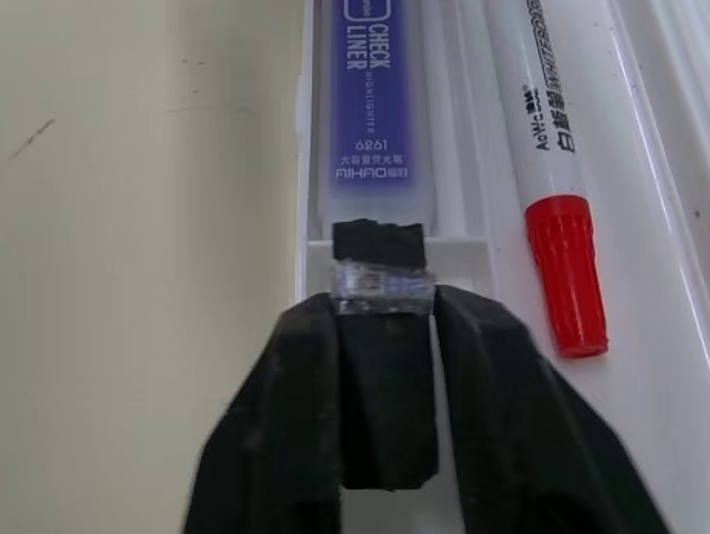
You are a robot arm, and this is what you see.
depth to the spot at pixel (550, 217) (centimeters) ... 14
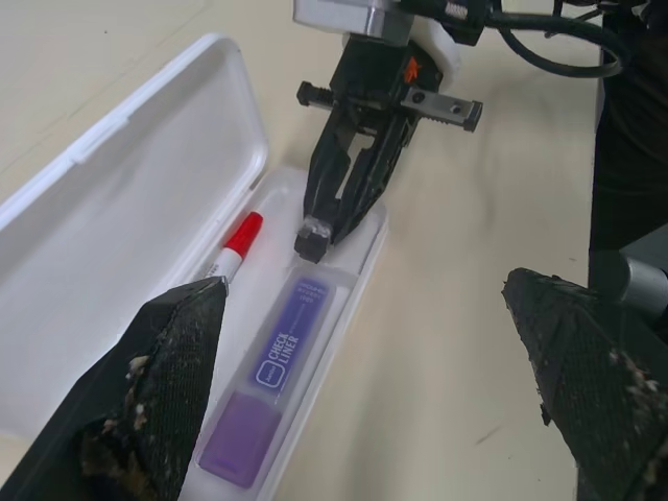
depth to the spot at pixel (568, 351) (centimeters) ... 8
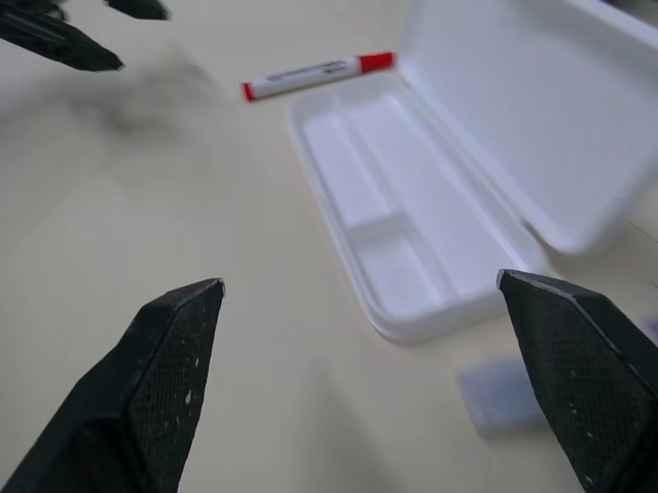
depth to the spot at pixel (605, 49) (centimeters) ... 17
